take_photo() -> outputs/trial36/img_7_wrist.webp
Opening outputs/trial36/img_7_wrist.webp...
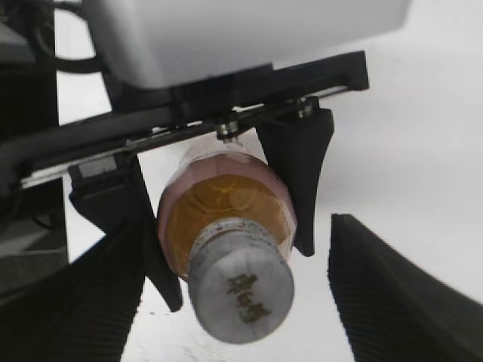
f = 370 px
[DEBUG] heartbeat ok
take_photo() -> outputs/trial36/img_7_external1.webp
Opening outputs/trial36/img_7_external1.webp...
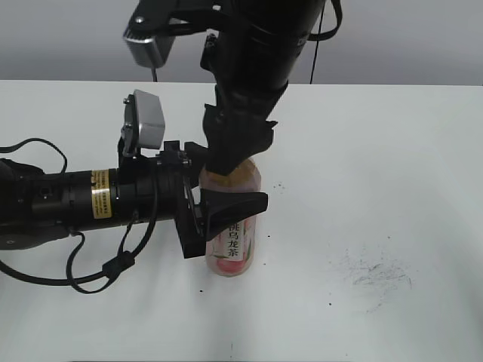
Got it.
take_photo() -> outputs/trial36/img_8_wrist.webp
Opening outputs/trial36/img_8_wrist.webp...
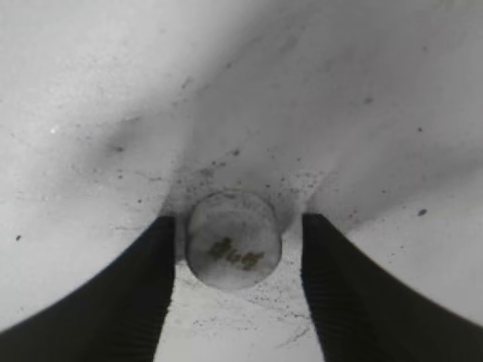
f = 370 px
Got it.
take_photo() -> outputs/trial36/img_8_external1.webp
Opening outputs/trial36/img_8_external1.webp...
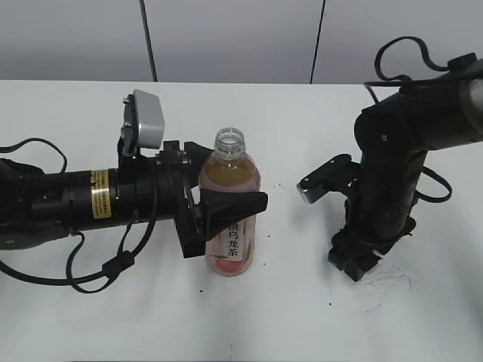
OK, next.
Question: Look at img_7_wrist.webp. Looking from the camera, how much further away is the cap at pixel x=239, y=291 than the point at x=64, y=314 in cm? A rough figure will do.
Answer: 3 centimeters

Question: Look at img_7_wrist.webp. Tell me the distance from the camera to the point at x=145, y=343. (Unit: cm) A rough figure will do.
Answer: 33 centimeters

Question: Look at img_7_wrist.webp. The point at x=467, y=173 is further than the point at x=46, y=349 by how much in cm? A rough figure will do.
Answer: 27 centimeters

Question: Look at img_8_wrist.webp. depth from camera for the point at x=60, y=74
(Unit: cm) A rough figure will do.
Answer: 9 centimeters

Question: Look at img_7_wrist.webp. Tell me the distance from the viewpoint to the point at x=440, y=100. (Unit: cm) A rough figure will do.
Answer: 32 centimeters

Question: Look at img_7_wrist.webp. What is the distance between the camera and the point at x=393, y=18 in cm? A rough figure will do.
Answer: 8 centimeters

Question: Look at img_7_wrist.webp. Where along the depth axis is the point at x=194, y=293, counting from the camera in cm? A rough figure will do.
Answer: 10 centimeters

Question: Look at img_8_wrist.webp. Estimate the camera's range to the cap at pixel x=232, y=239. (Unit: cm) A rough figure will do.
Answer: 10 centimeters

